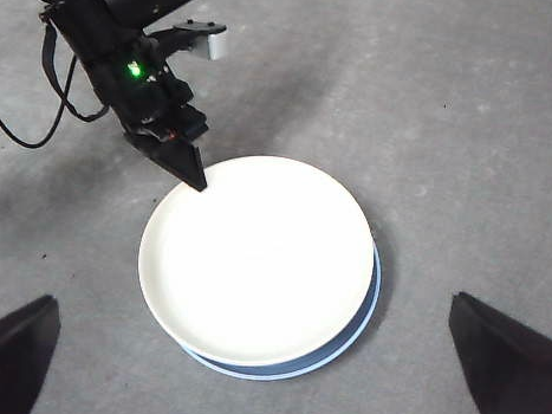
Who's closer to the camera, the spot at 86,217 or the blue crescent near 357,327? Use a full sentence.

Weighing the spot at 86,217 against the blue crescent near 357,327 for camera distance, the nearer is the blue crescent near 357,327.

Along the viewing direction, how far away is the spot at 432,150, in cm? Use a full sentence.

The spot at 432,150 is at a depth of 58 cm.

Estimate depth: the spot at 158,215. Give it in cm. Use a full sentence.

The depth of the spot at 158,215 is 50 cm.

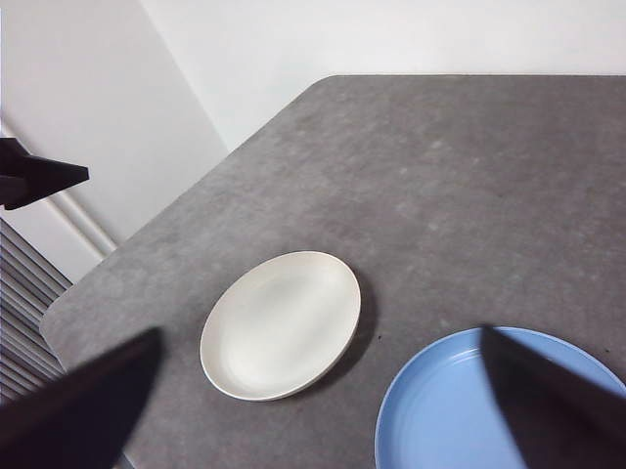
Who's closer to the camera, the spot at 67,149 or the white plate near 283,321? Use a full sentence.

Weighing the spot at 67,149 against the white plate near 283,321 for camera distance, the nearer is the white plate near 283,321.

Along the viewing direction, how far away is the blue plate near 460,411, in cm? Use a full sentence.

The blue plate near 460,411 is at a depth of 38 cm.

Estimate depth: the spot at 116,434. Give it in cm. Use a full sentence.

The depth of the spot at 116,434 is 10 cm.

